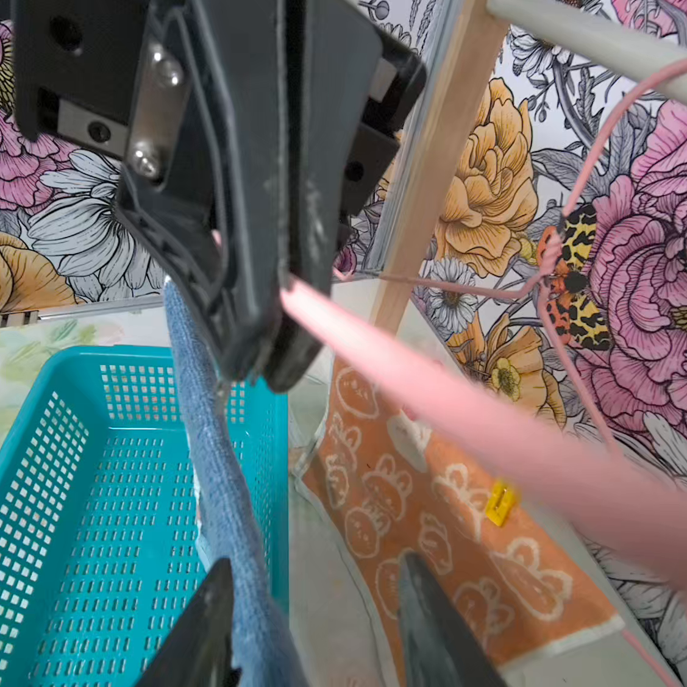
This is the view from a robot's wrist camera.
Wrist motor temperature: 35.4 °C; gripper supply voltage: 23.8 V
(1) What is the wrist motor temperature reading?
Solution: 35.4 °C
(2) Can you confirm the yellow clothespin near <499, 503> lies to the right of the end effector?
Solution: yes
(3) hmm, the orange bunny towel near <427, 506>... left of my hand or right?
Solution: right
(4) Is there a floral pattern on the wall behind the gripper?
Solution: Yes, there is.
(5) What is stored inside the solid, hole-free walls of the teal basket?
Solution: The teal basket's walls aren't solid; they are perforated with many small holes.
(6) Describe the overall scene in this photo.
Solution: A dark gripper is close to a pink cord that stretches across the view, with a blue cloth hanging beside it. Below are a teal basket and an orange cloth with white bunny drawings, with a small yellow clip on the cloth. The background is covered in large pink, orange and white flowers.
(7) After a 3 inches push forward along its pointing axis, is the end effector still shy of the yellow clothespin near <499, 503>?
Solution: yes
